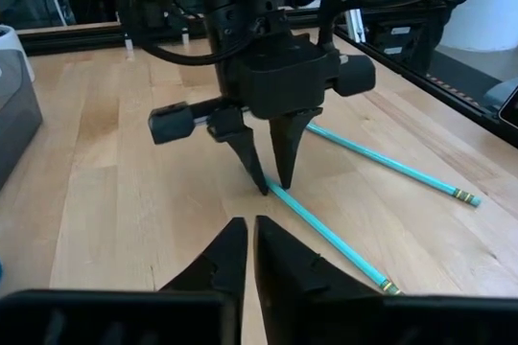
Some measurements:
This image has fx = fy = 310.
Q: Is the light-blue pencil at column 465, row 196 closer to the right or left edge of the photo?
A: right
Q: Which half of the picture would contain the light-blue pencil at column 465, row 196, left or right, after a flip that keeps the left and right edges where they are?
A: right
